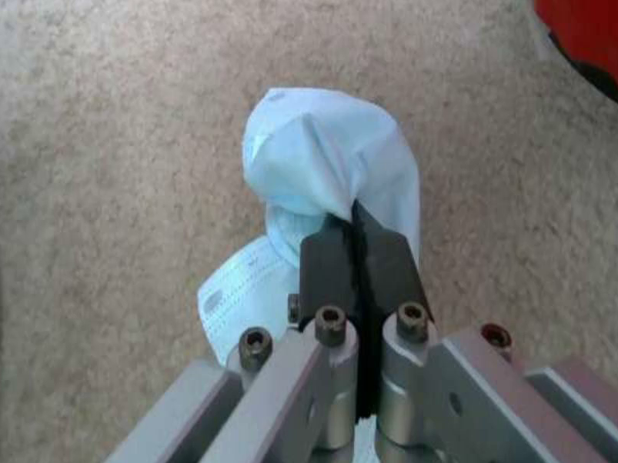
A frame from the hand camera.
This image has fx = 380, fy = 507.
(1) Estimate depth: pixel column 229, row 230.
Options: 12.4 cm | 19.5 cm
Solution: 19.5 cm
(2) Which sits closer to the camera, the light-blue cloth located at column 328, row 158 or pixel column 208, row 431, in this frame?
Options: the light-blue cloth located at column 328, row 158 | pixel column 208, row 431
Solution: pixel column 208, row 431
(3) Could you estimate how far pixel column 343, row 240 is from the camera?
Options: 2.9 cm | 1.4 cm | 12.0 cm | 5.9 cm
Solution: 12.0 cm
